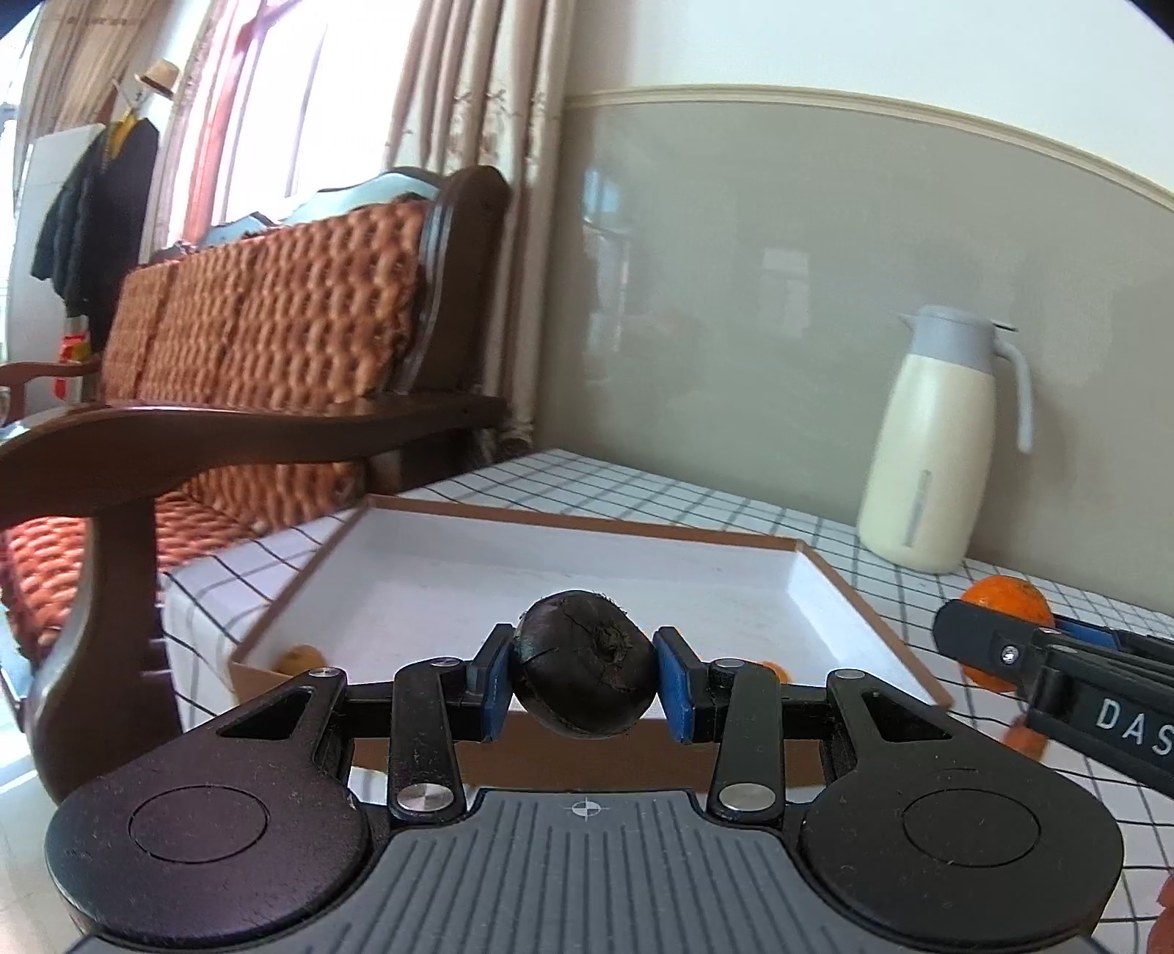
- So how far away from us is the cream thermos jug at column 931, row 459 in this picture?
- about 0.464m
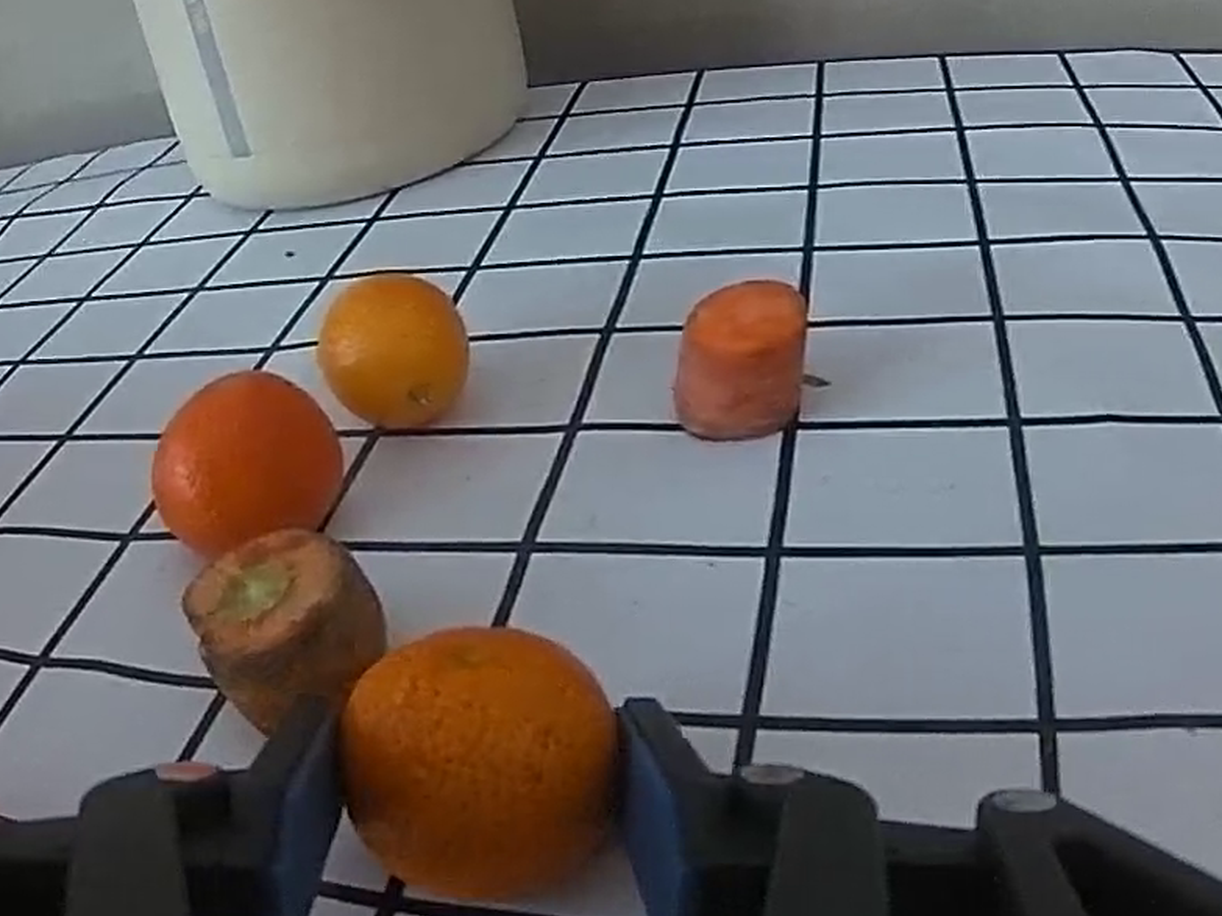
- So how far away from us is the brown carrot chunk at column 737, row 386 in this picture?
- about 0.229m
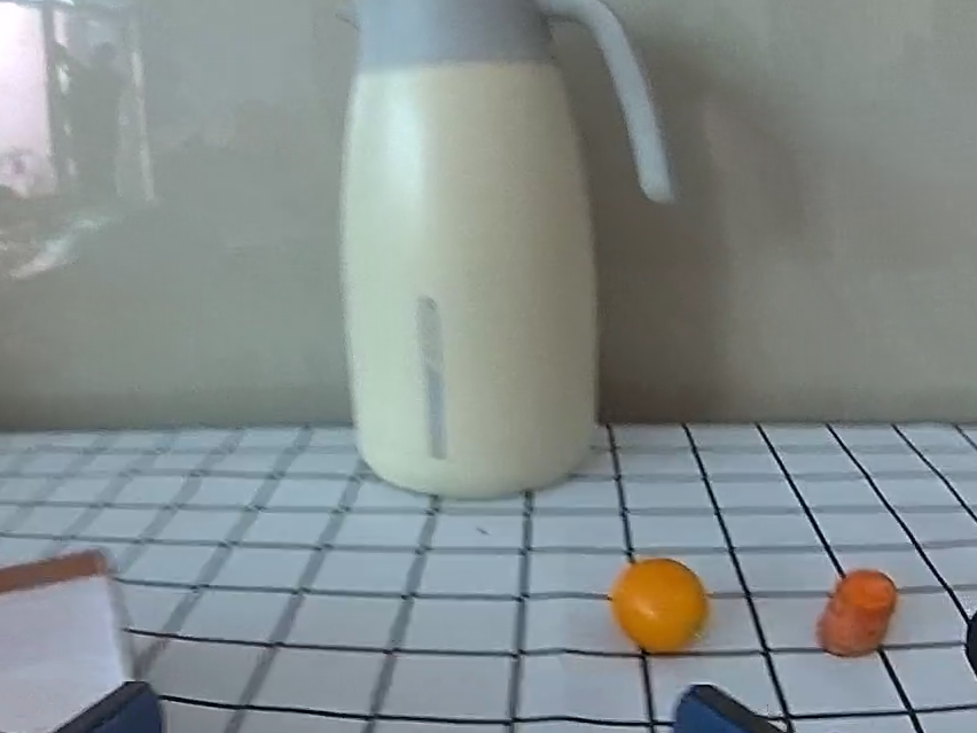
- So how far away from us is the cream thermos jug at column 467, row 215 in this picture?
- about 0.383m
